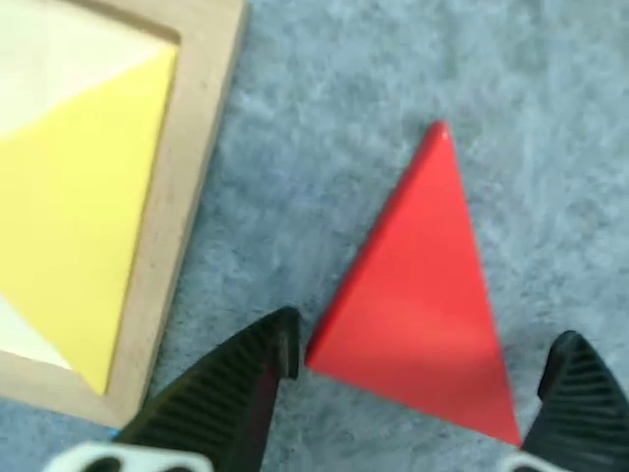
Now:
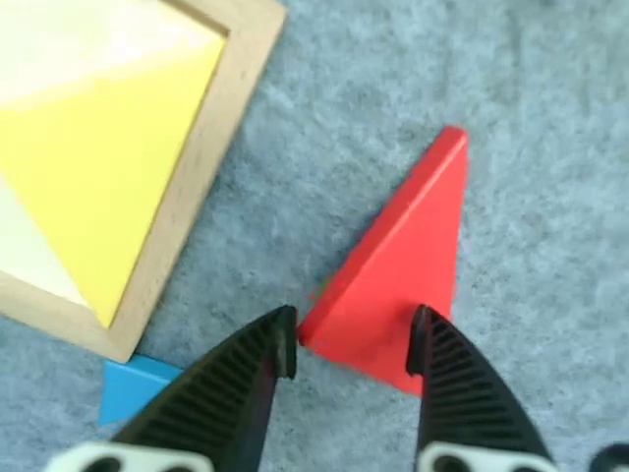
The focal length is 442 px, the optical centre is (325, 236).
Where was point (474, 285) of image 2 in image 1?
[523, 293]
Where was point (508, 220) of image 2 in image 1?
[553, 213]
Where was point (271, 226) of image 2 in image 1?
[270, 256]
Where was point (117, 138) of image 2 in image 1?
[74, 179]
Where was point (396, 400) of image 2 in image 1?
[447, 435]
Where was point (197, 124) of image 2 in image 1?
[162, 150]
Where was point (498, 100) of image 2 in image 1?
[521, 70]
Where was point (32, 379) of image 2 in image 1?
[37, 456]
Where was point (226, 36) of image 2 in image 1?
[179, 43]
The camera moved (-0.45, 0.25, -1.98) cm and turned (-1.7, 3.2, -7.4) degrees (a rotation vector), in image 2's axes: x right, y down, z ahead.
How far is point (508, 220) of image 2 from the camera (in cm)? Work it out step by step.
In image 1: (553, 213)
Lens distortion: small
With the camera's turn undone = (553, 213) rotated by (1.7, -3.2, 7.4) degrees = (525, 228)
Shift in x = 525 - 508 = 17 px
Pixels from centre = 525 - 325 = 200 px
Depth = (focal length * move right - pixels from centre * move ahead) / shift = (442 * (-0.45) - 200 * (-1.98)) / 17 = (-198.9 - (-396)) / 17 = 197.1 / 17 = 11.6 cm
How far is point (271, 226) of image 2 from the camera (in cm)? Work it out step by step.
In image 1: (270, 256)
Lens distortion: small
With the camera's turn undone = (270, 256) rotated by (1.7, -3.2, 7.4) degrees = (244, 234)
Shift in x = 244 - 271 = -27 px
Pixels from centre = 244 - 325 = -81 px
Depth = (focal length * move right - pixels from centre * move ahead) / shift = (442 * (-0.45) - (-81) * (-1.98)) / (-27) = (-198.9 - 160.38) / (-27) = -359.28 / (-27) = 13.3 cm
